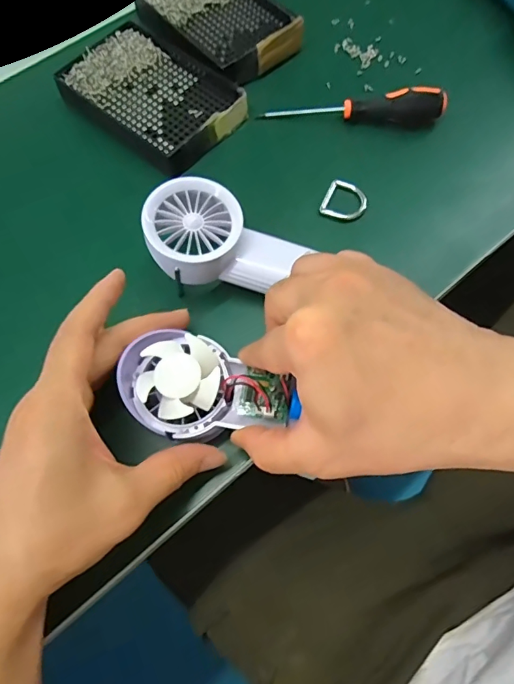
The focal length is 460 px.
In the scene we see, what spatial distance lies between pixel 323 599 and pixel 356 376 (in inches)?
11.20

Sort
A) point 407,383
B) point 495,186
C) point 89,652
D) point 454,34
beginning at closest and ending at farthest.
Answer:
1. point 407,383
2. point 495,186
3. point 454,34
4. point 89,652

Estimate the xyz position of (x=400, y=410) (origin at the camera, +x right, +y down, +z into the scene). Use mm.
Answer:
(57, 27, 184)

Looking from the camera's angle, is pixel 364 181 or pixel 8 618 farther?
pixel 364 181

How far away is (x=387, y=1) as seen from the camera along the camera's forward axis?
436 millimetres

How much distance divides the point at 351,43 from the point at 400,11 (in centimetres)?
6.1

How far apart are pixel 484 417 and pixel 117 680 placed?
101.5cm

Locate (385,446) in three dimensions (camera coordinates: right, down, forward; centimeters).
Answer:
(5.2, 4.3, 19.0)

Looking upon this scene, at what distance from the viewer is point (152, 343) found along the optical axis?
0.268m

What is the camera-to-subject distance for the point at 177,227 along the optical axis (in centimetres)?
29.5

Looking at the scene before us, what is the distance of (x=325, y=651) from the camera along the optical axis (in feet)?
1.222

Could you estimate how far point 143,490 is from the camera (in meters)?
0.232

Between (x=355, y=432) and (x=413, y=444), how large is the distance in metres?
0.023

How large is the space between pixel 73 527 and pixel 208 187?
21.2cm

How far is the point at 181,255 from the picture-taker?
0.289m

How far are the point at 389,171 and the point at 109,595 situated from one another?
96.7 cm

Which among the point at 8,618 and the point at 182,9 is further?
the point at 182,9

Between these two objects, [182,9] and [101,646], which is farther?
[101,646]

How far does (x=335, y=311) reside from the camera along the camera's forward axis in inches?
7.48

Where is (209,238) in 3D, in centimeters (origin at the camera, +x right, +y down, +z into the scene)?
(-3.0, -6.6, 29.5)

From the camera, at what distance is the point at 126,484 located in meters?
0.227

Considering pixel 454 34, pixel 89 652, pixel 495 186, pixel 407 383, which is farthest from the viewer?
pixel 89 652

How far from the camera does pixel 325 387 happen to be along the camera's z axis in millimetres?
190
